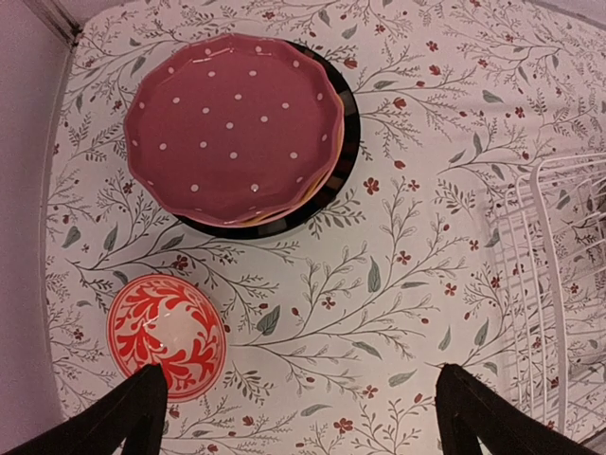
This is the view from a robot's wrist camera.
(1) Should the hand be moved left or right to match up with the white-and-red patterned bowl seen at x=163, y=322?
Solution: left
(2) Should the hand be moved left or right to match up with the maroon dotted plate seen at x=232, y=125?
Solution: left
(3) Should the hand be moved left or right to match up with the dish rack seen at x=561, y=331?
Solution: right
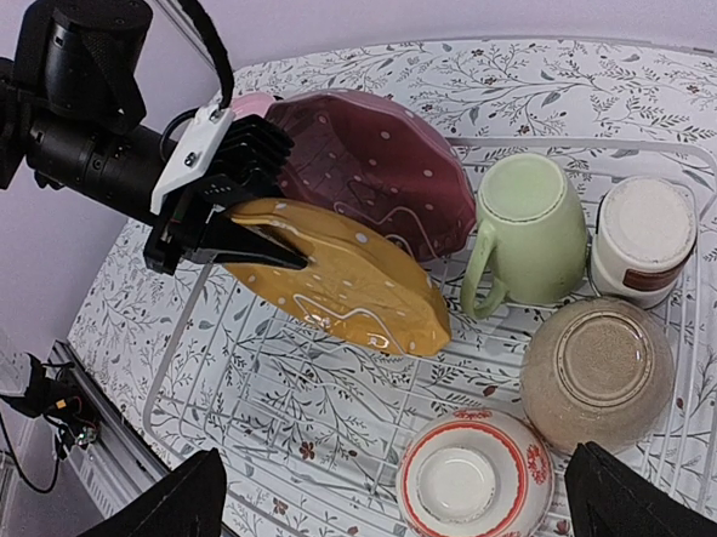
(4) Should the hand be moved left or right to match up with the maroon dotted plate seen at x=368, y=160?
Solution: left
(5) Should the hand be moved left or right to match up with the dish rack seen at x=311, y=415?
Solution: left
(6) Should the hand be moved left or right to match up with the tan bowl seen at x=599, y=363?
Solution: right
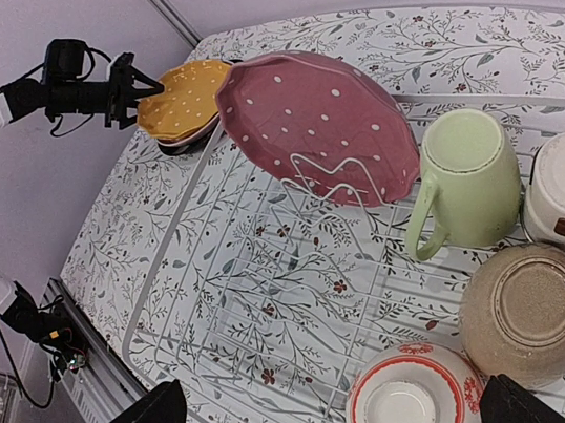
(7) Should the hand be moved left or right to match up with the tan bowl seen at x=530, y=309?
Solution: right
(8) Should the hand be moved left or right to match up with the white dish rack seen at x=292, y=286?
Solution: left
